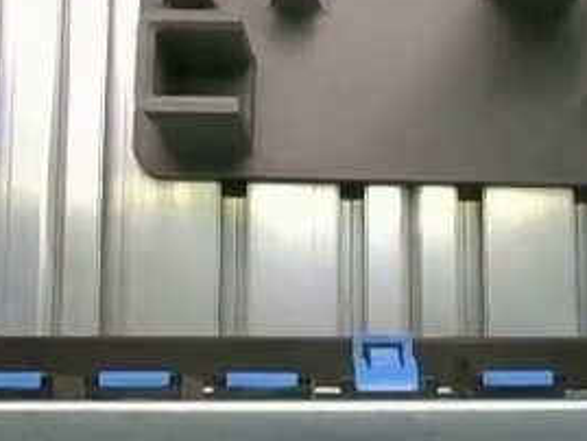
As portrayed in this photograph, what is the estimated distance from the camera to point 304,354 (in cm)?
26.6

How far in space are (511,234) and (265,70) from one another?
0.329ft

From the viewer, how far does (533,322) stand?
0.920 ft

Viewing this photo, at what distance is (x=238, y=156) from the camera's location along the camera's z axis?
11.52 inches

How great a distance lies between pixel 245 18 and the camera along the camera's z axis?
0.302 metres

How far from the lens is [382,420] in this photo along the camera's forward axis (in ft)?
0.369

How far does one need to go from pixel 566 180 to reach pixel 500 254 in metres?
0.033

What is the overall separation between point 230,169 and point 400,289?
69 millimetres

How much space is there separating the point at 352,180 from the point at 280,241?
0.104ft

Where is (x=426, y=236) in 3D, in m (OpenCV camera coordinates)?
(0.045, 0.006, 0.288)

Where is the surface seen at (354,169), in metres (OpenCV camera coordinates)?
(0.021, -0.017, 0.290)

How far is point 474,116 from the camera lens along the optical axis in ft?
0.956

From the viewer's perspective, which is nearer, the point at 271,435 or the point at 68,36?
the point at 271,435

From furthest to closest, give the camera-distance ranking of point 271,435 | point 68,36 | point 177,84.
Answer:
point 68,36, point 177,84, point 271,435

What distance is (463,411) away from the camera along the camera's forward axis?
11.2cm

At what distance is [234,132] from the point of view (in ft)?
0.887

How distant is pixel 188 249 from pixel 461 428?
0.189 metres

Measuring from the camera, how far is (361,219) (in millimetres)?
292

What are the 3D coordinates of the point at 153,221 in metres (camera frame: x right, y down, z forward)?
(-0.046, 0.001, 0.294)

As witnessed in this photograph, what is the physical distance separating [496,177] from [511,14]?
0.058 meters

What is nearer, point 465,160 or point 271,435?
point 271,435

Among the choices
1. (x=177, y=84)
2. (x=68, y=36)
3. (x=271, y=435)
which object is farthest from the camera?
(x=68, y=36)

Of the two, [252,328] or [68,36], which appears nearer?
[252,328]
